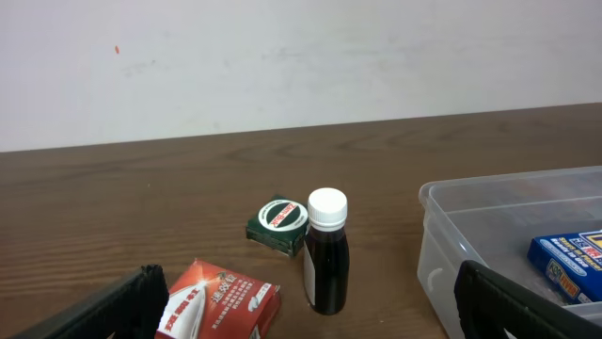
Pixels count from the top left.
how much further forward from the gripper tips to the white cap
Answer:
0.121 metres
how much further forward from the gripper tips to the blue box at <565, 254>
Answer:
0.138 metres
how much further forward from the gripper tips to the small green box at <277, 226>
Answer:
0.203 metres
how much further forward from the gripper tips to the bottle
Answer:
0.114 metres
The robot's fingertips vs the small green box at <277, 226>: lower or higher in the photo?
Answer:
lower
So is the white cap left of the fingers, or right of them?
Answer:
right
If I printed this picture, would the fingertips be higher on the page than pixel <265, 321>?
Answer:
yes
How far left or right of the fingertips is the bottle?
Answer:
right: 0.019 metres
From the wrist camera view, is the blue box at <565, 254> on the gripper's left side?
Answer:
no
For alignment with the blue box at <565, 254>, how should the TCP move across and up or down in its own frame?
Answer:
right: 0.234 metres, then down: 0.113 metres
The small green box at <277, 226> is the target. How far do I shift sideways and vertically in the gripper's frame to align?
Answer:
left: 0.029 metres, then down: 0.130 metres
